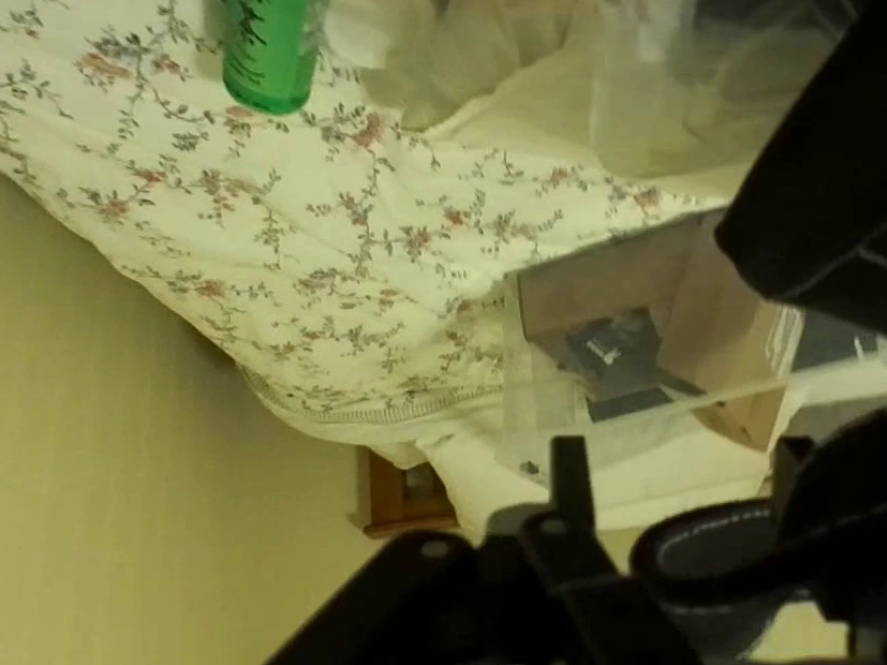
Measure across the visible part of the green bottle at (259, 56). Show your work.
Actual size ≈ 7.0 cm
Edges: (223, 56), (318, 56)
Apparent size = 318 − 223 = 95 px
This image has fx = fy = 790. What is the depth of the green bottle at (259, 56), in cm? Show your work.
Depth = focal length × actual size ÷ apparent size = 790 × 7.0 ÷ 95 = 58.2 cm
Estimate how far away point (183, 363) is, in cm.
130.1
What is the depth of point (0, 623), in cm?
88.8
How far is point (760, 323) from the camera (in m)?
0.897
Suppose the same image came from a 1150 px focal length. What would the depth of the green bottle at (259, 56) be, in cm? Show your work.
Depth = focal length × actual size ÷ apparent size = 1150 × 7.0 ÷ 95 = 84.7 cm
